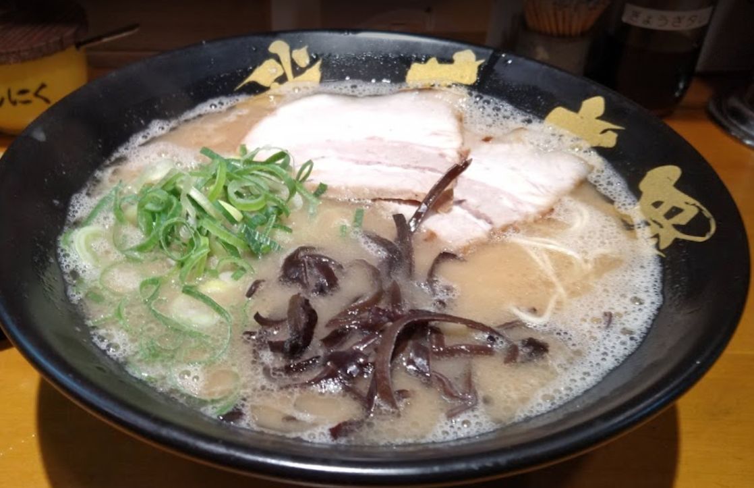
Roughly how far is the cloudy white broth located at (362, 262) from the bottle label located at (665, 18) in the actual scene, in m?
0.178 meters
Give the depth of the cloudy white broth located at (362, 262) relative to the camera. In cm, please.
30.9 centimeters
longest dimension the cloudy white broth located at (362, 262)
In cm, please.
17.6 centimeters
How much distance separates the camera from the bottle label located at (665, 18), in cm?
40.5 centimeters
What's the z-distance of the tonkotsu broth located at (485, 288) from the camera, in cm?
30.5 centimeters
